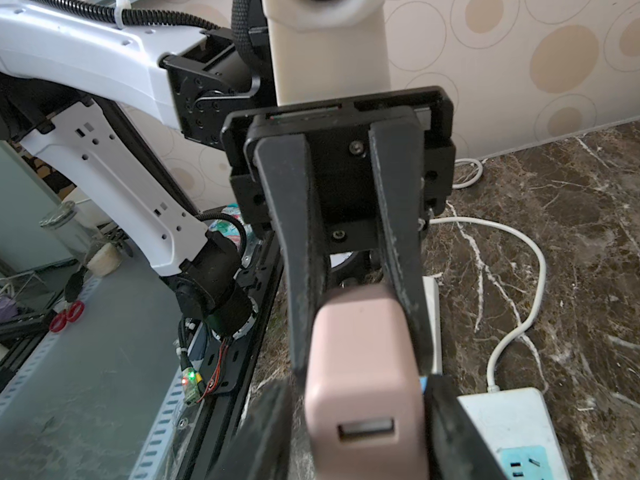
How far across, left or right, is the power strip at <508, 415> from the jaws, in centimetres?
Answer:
13.2 centimetres right.
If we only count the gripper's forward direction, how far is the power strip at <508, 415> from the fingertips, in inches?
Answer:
Approx. 5.4 inches.
